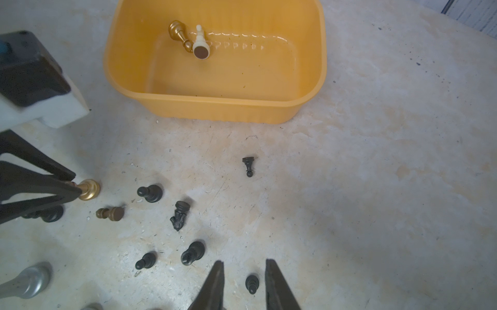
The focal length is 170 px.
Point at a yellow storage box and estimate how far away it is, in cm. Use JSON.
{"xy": [214, 107], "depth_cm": 19.4}
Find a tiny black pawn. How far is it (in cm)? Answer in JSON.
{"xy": [252, 283], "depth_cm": 19.2}
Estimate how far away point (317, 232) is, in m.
0.212
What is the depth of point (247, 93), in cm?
24.9
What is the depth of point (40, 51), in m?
0.117
